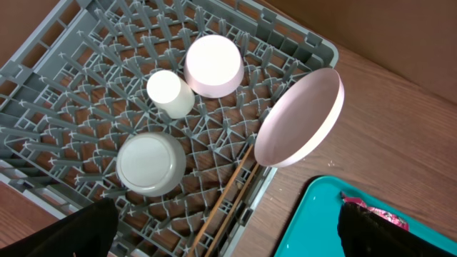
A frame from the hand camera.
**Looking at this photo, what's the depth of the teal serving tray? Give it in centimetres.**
45 centimetres

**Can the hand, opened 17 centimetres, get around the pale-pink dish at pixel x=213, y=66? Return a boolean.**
true

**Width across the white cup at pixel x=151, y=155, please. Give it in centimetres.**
11 centimetres

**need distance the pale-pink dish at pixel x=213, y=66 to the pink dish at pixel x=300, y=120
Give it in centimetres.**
18 centimetres

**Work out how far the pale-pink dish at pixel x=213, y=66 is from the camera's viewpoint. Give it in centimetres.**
41 centimetres

